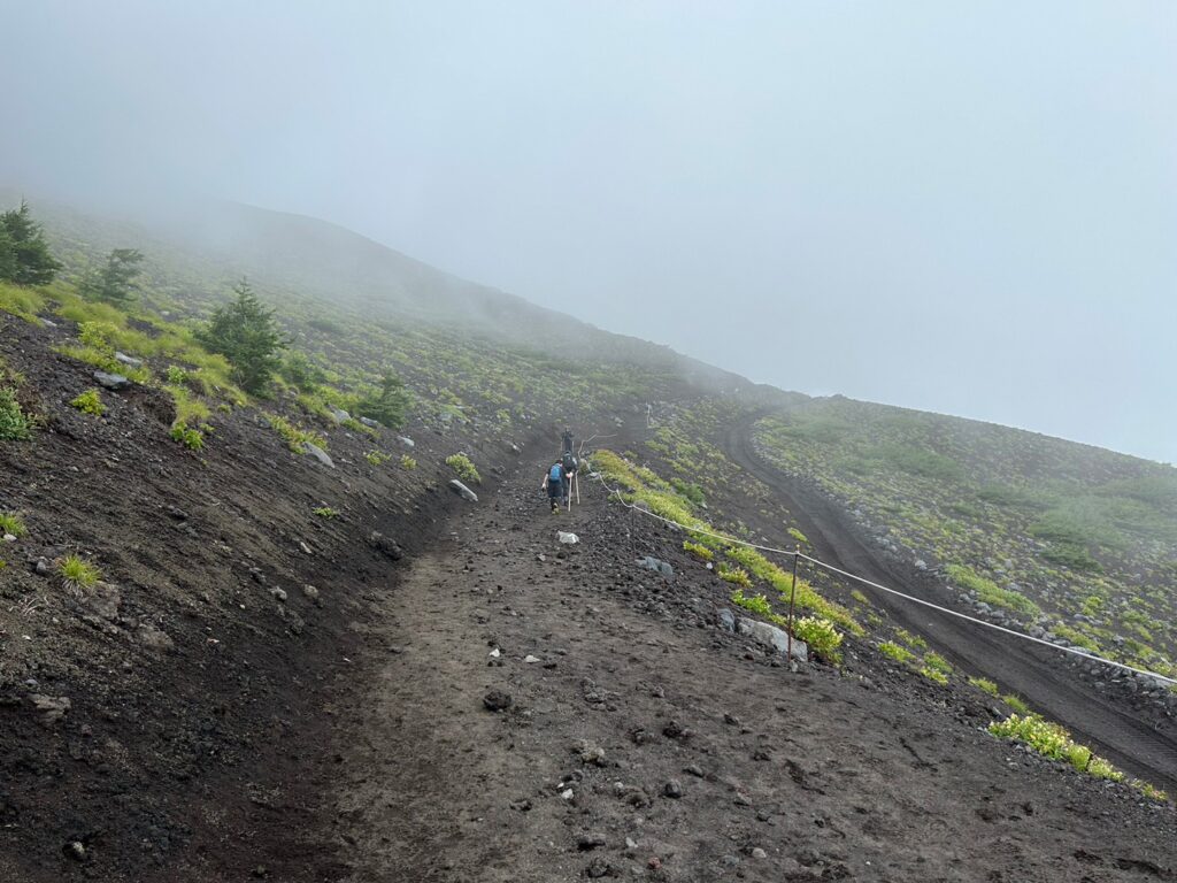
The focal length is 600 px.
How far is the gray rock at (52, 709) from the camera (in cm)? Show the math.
Edges: (30, 702), (71, 702)
Real size ≈ 31.3 cm
Size in pixels = 71 - 30 = 41 px
Depth = focal length * real size / size in pixels = 600 * 31.3 / 41 = 458.0 cm
